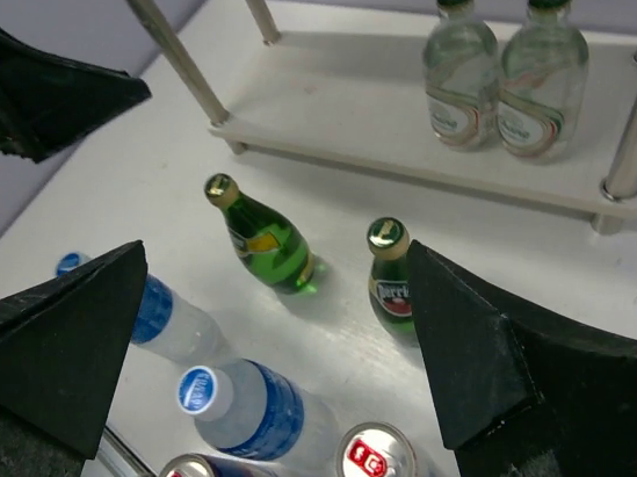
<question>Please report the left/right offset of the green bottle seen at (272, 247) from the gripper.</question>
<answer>1.3 centimetres left</answer>
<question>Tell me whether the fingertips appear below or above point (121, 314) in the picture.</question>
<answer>above</answer>
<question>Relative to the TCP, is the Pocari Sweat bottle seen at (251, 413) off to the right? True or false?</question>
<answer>false</answer>
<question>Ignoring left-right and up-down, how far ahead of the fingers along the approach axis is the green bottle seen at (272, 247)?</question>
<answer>16.2 centimetres</answer>
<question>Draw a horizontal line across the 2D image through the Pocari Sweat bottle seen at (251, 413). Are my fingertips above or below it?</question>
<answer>above</answer>
